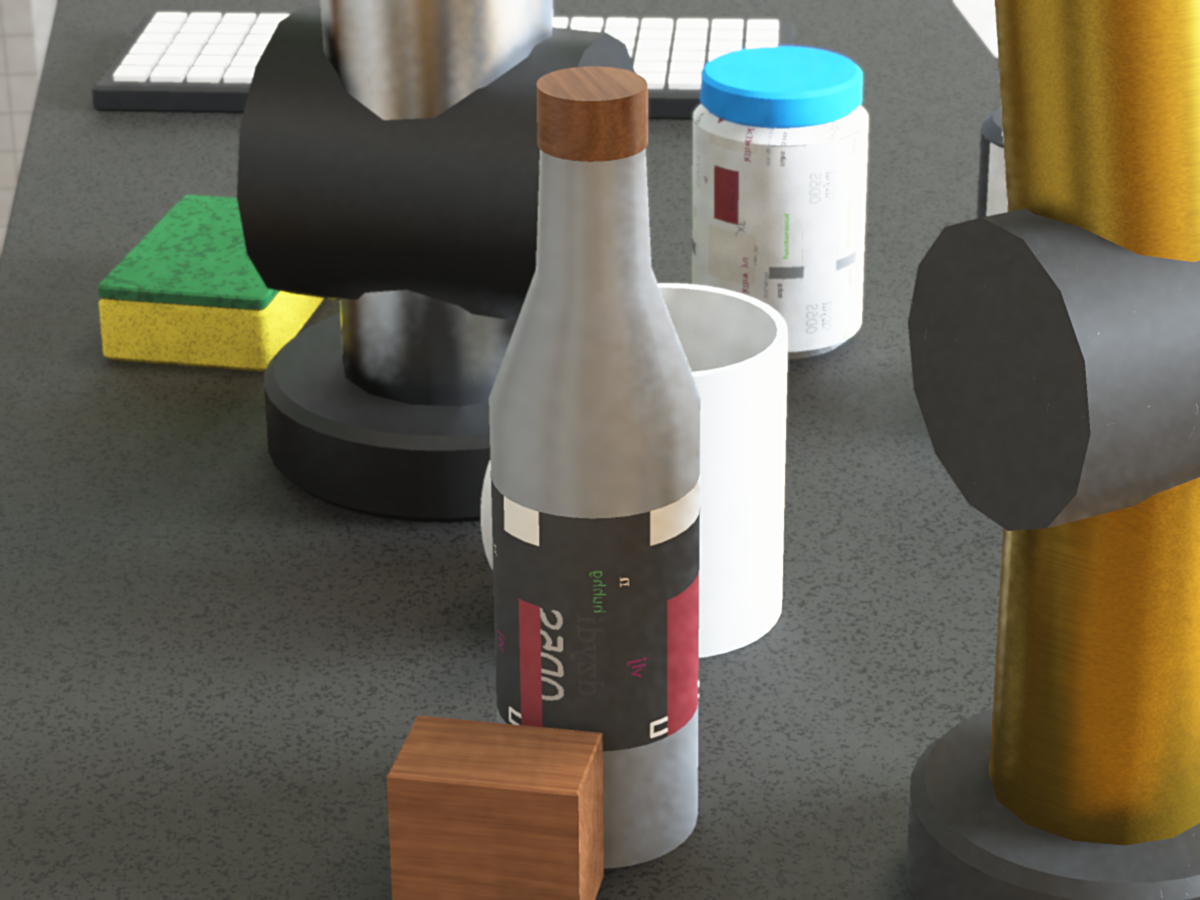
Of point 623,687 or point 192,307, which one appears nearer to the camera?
point 623,687

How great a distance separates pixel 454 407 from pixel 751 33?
540 millimetres

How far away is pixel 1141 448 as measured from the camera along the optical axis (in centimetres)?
73.2

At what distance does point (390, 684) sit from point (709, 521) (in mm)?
118

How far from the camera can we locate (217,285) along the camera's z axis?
118.5 centimetres

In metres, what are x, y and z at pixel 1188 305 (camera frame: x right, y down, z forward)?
(0.148, -0.036, 0.731)

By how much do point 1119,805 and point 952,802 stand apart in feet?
0.163

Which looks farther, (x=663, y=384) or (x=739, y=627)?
(x=739, y=627)

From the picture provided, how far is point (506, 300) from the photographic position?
3.413 feet

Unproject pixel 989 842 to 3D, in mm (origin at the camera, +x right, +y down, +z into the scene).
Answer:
(107, 108, 803)

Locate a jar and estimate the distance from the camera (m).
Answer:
(783, 188), 1.158 m

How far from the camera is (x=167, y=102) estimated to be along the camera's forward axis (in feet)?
4.877

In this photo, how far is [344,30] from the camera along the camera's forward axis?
1.022m

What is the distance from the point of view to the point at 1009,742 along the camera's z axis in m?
0.810

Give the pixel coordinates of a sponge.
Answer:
(196, 295)

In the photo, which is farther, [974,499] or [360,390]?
[360,390]

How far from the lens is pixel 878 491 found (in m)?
1.083

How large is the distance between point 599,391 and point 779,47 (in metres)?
0.438

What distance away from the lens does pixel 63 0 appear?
5.497 ft
